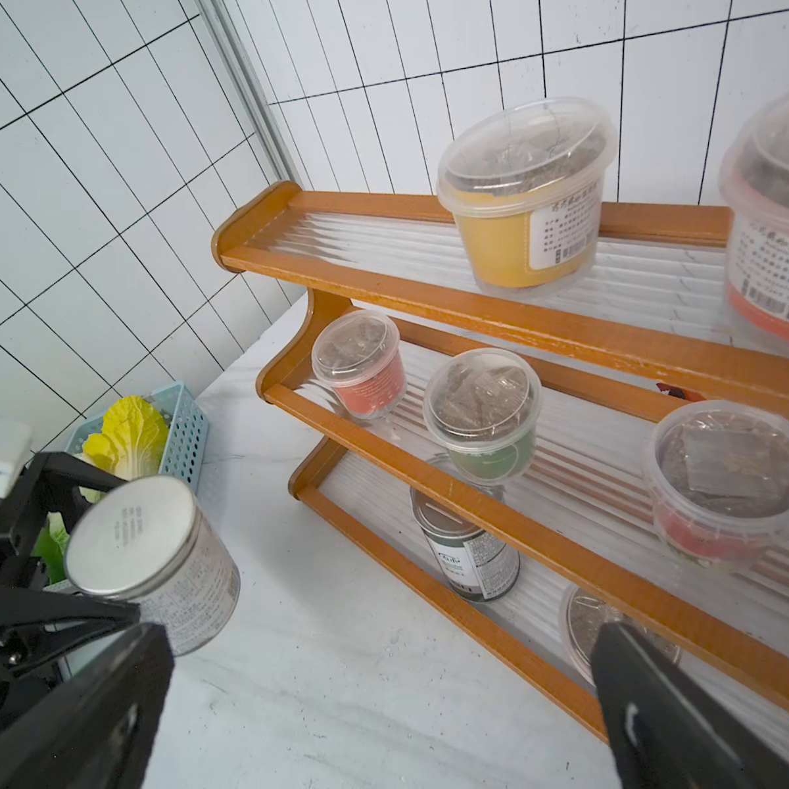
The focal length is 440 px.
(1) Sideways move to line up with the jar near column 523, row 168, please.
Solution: 5.6cm right
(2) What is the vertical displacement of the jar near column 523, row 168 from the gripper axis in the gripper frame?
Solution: 8.5cm up
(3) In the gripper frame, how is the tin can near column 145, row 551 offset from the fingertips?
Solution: 15.1cm left, 11.8cm down and 14.3cm forward
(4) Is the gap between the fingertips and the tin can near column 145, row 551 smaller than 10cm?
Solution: no
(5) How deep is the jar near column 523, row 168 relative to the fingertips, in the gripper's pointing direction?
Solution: 14.1cm
